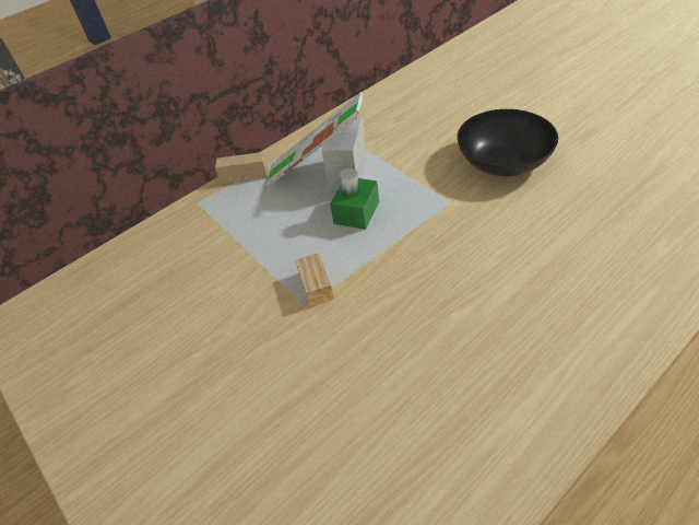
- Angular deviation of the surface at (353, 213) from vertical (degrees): 0
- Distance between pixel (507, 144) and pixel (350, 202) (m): 0.329
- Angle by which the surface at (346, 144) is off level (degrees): 1
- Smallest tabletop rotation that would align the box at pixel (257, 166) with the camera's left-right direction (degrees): 4
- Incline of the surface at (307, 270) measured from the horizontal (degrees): 1
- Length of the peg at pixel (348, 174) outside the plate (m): 0.037
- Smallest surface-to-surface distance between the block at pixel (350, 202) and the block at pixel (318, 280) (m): 0.093
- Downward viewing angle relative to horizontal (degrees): 47
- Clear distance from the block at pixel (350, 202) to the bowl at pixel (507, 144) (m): 0.154
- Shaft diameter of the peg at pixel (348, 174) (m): 0.028
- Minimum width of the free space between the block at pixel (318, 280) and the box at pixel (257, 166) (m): 0.253
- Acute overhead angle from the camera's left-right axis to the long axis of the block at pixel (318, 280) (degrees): 73
